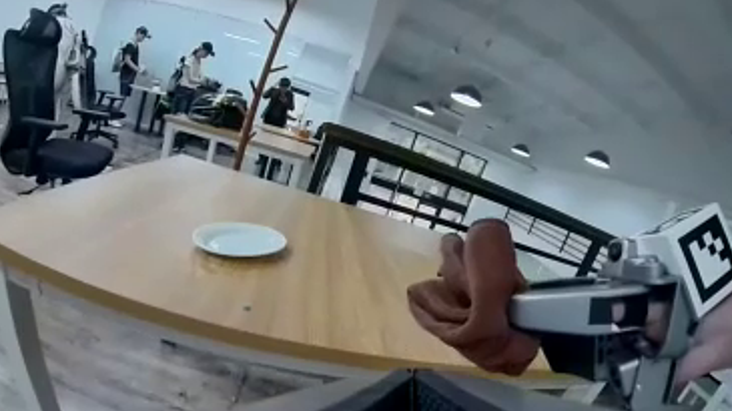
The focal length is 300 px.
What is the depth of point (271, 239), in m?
0.540
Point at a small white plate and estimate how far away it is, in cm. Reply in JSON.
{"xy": [219, 237], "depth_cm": 47.7}
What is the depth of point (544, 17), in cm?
356.3
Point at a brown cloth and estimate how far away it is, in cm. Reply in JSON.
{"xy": [460, 305], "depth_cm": 19.6}
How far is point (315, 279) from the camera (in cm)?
48.5
